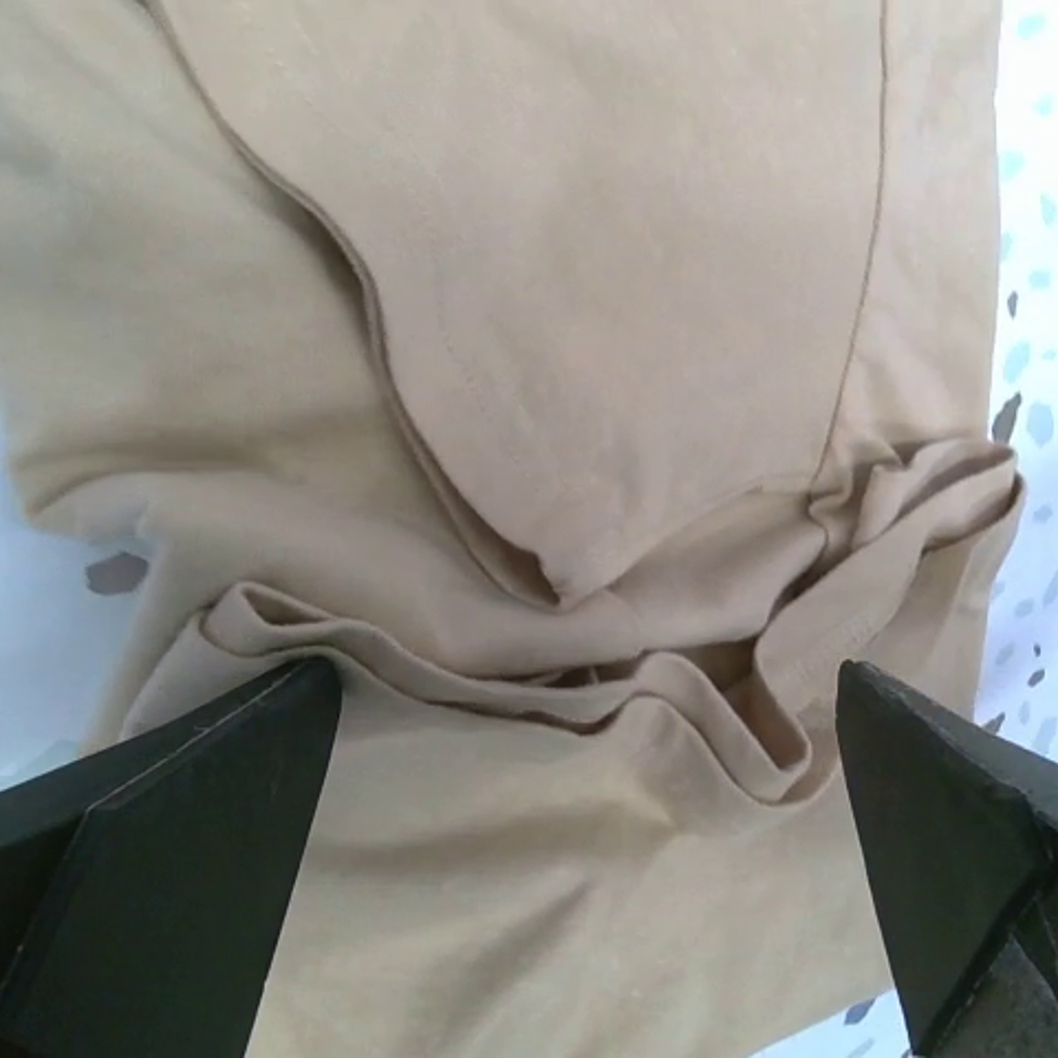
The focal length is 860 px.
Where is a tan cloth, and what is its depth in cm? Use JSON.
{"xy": [545, 452], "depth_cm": 18.9}
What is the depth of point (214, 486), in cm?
14.5
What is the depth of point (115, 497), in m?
0.145
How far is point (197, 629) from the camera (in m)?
0.133
